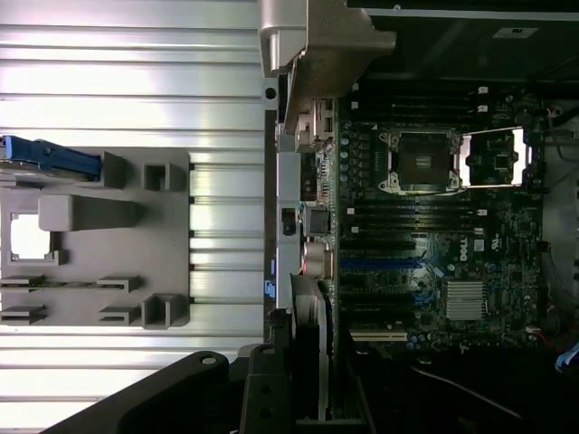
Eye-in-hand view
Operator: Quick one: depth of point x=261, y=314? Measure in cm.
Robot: 42.2 centimeters
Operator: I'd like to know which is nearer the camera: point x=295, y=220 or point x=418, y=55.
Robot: Point x=295, y=220
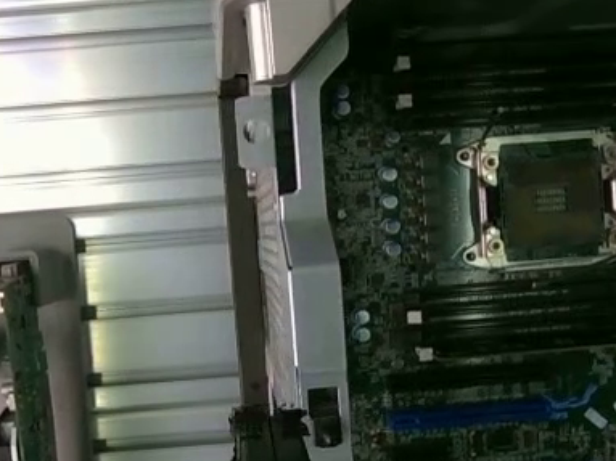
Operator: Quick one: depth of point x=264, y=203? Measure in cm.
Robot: 29.5 centimeters
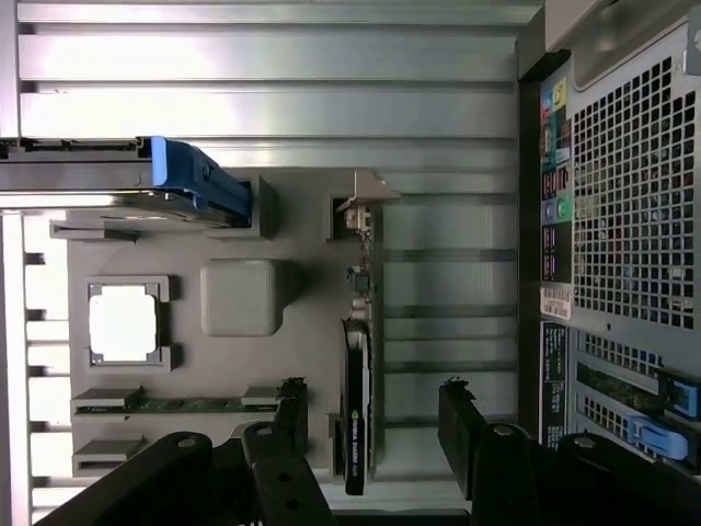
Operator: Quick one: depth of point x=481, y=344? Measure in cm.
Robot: 30.7 centimeters
